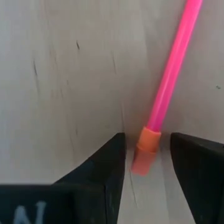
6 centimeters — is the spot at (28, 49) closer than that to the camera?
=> no
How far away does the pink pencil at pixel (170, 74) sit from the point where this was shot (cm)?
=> about 9.8 centimeters
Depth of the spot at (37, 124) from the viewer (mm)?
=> about 109 millimeters
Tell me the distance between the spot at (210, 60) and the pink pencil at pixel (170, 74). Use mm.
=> about 22 millimeters
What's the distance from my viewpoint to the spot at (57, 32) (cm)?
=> about 10.1 centimeters
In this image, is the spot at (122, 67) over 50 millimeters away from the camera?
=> yes
